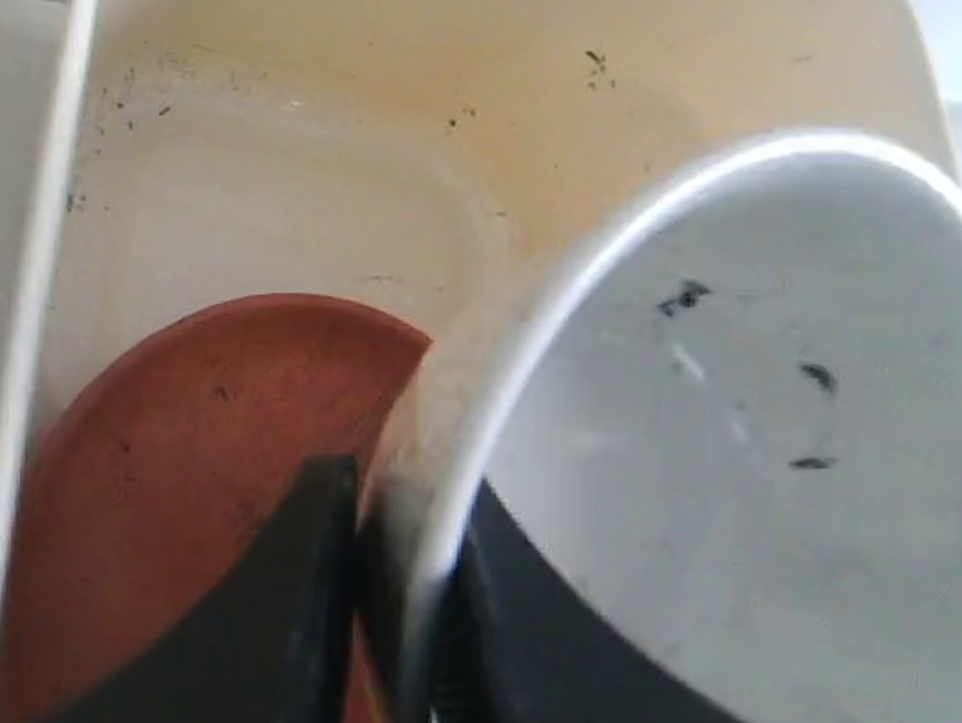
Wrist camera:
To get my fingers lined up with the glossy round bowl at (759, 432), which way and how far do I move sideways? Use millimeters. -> That's 64 mm right.
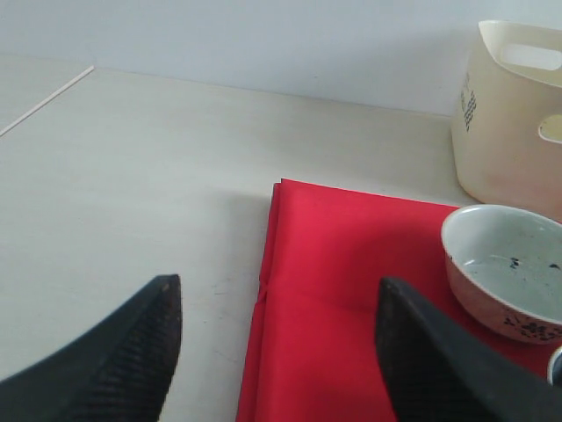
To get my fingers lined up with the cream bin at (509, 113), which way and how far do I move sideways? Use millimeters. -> That's 212 mm right.
